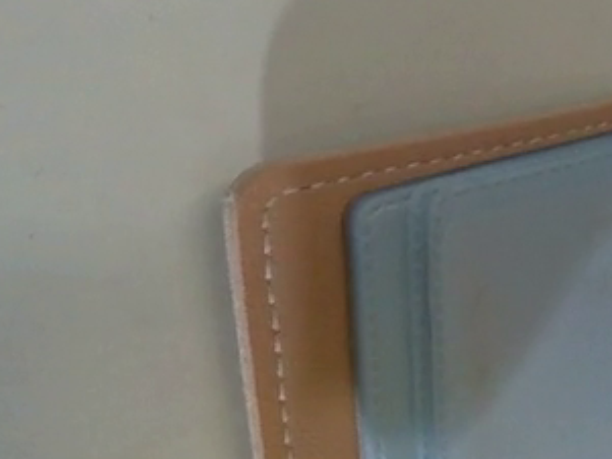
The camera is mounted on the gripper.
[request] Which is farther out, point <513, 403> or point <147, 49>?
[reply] point <513, 403>
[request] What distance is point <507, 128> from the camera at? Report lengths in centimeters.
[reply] 9.9
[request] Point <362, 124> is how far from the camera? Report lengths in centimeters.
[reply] 9.2
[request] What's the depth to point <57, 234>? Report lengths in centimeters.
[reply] 8.1
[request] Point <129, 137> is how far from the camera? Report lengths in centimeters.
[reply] 8.2
